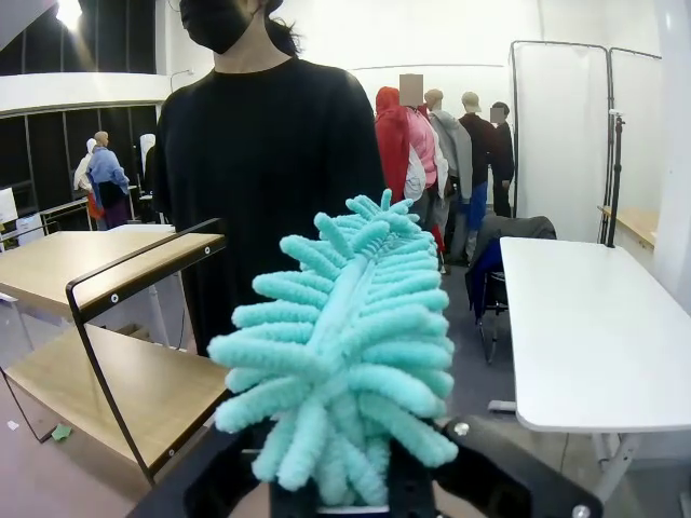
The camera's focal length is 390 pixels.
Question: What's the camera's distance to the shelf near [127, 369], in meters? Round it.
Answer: 0.5

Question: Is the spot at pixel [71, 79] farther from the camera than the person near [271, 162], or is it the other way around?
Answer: spot at pixel [71, 79]

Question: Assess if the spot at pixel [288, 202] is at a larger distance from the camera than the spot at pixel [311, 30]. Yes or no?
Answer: no

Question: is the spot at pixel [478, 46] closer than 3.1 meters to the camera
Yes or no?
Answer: no

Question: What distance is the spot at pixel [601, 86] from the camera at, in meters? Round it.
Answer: 2.8

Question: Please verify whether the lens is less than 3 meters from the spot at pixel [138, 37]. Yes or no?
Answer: no

